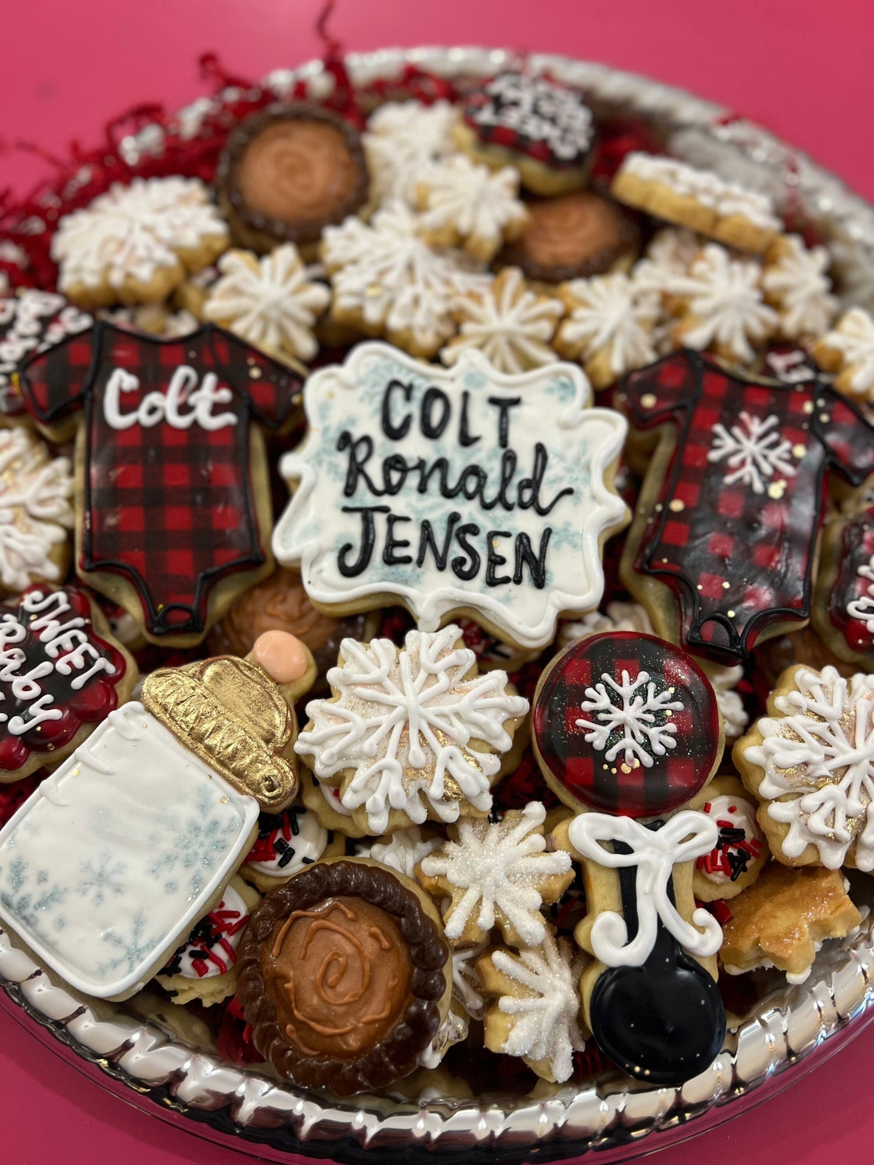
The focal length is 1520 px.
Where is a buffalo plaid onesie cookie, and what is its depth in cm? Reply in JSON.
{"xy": [166, 465], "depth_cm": 45.1}
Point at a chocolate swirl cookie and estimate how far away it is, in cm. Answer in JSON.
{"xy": [345, 975], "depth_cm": 39.4}
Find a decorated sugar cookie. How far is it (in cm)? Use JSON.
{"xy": [452, 491], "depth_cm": 44.4}
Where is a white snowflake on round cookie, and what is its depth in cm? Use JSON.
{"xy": [412, 731], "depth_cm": 41.1}
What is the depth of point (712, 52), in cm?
65.2
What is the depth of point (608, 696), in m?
0.413
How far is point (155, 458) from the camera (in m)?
0.451
